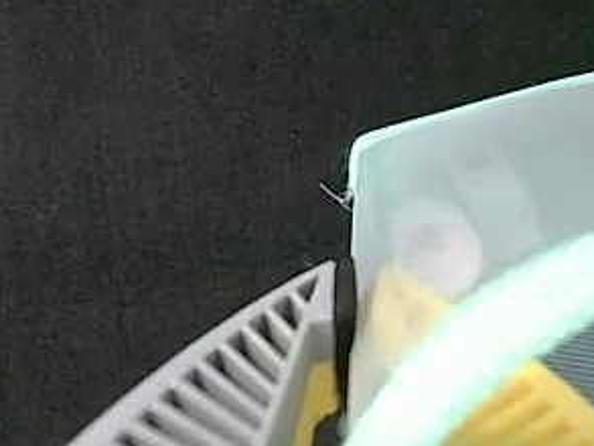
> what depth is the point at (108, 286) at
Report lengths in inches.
Maybe 10.4 inches.
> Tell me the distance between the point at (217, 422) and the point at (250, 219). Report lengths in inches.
About 6.3 inches.
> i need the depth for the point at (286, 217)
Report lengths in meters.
It's roughly 0.258 meters from the lens.
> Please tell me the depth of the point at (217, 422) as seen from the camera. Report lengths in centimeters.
Around 10.1 centimeters.
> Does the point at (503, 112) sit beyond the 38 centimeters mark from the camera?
no
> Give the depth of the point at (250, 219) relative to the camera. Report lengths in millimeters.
Estimated at 260 millimeters.
